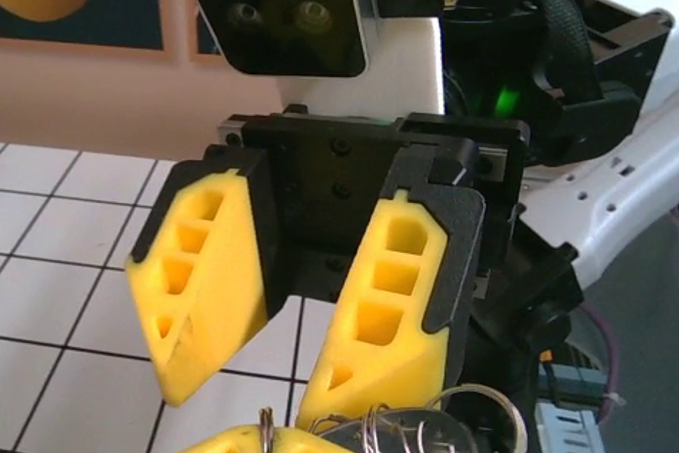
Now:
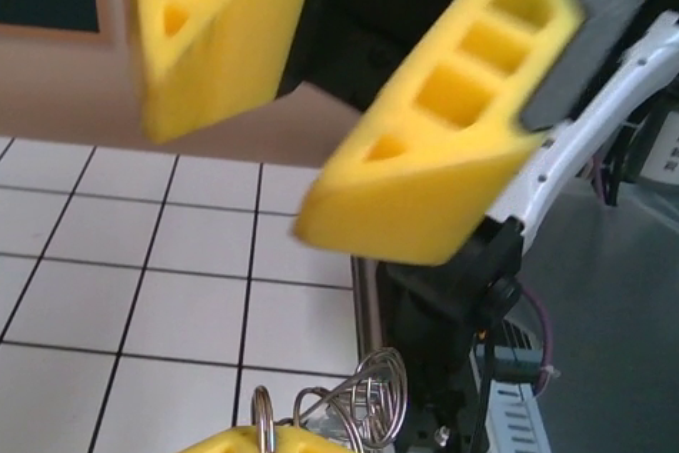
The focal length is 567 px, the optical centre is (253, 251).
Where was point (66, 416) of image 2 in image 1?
[125, 422]
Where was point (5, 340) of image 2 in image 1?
[69, 346]
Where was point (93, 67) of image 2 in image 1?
[157, 83]
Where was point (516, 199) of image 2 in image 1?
[579, 222]
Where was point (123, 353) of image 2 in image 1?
hidden
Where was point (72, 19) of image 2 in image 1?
[138, 38]
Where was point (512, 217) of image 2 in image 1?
[567, 244]
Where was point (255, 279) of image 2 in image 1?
hidden
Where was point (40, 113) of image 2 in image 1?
[106, 127]
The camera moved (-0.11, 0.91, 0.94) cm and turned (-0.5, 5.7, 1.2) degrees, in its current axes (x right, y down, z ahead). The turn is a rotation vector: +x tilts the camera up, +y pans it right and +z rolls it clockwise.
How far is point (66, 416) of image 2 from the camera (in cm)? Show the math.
Match in image 1: (125, 422)
Lens distortion: small
Corrected for the turn = (125, 422) rotated by (0.5, -5.7, -1.2) degrees = (68, 425)
Disparity in y = 425 - 416 = 9 px, too small to triangulate
Estimated depth ~ 42.0 cm
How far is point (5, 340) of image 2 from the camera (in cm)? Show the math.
Match in image 1: (69, 346)
Lens distortion: small
Corrected for the turn = (69, 346) rotated by (0.5, -5.7, -1.2) degrees = (7, 349)
Disparity in y = 349 - 340 = 9 px, too small to triangulate
Estimated depth ~ 46.5 cm
